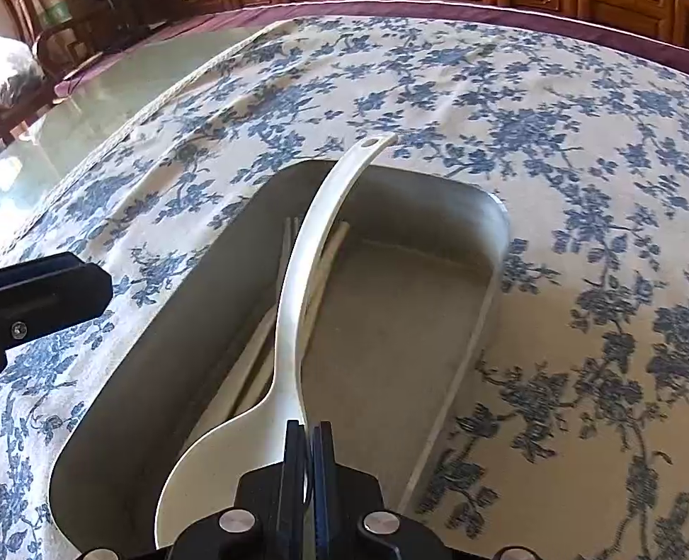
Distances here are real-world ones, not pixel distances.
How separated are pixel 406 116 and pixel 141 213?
0.753 feet

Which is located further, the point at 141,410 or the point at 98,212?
the point at 98,212

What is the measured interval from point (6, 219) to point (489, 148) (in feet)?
1.63

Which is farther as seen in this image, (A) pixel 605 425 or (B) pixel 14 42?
(B) pixel 14 42

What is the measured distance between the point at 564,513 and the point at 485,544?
3.5cm

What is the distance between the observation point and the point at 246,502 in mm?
82

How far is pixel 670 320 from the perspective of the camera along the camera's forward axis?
18.7 cm

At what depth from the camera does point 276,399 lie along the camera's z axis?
13.2 cm

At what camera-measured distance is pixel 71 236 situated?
1.060ft

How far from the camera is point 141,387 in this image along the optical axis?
165 millimetres

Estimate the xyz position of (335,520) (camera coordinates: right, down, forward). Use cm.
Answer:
(-0.1, 4.7, 7.7)

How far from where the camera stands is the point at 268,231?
22.4 cm

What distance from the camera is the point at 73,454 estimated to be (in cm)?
13.5

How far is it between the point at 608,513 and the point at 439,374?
0.330 ft

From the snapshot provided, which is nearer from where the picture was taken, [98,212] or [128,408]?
[128,408]

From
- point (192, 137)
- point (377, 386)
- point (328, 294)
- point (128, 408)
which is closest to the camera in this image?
point (128, 408)

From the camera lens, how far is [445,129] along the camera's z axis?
0.32m

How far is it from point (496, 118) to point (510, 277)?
17.4 cm

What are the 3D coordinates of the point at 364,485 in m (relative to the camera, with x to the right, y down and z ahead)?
(0.005, 0.046, 0.091)

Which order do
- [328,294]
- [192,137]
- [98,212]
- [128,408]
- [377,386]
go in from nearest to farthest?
[128,408]
[377,386]
[328,294]
[98,212]
[192,137]

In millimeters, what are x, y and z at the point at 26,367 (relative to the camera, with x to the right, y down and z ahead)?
(-215, 54, 234)

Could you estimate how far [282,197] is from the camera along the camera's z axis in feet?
0.74

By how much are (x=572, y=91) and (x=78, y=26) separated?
1.73m
